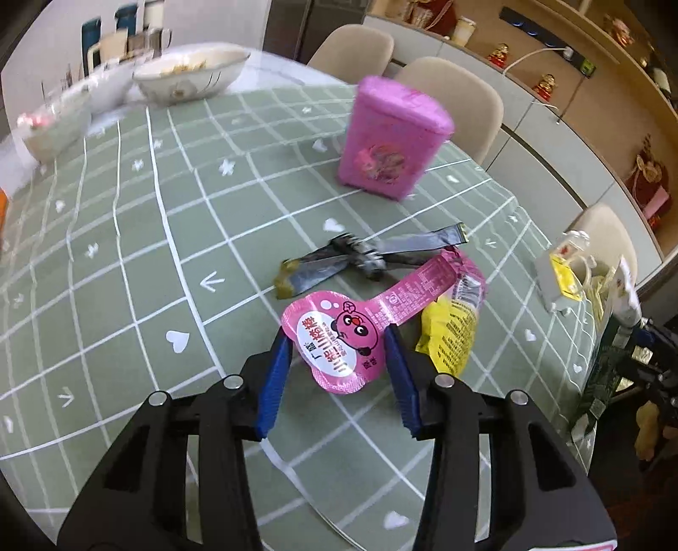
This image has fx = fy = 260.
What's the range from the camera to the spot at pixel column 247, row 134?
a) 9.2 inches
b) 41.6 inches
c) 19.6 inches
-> a) 9.2 inches
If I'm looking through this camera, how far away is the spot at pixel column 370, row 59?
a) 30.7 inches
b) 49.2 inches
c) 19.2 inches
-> a) 30.7 inches
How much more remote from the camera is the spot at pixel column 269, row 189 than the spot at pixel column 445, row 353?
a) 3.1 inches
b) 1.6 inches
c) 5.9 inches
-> a) 3.1 inches
